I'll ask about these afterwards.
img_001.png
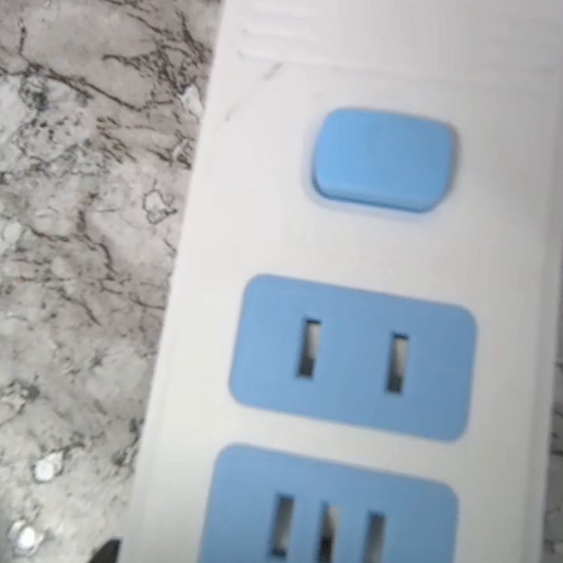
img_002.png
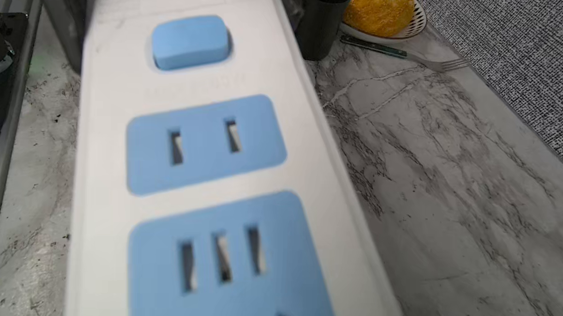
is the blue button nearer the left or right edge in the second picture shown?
left

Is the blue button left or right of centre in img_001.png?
right

